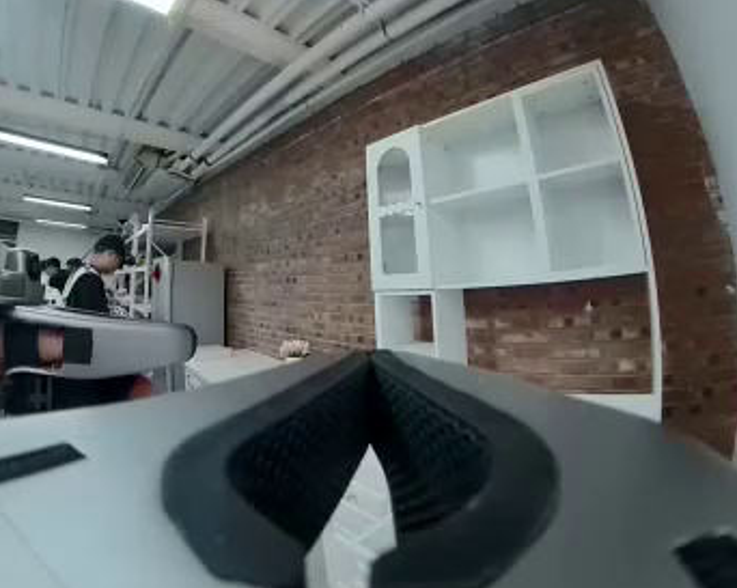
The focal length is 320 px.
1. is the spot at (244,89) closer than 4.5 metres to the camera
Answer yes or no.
Yes
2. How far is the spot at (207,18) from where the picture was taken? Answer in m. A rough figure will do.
1.3 metres
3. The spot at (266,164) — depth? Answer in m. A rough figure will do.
2.6 metres
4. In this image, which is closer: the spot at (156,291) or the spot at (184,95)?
The spot at (184,95)
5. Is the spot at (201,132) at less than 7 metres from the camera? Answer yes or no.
Yes
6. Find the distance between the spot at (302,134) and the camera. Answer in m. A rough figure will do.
2.2 metres
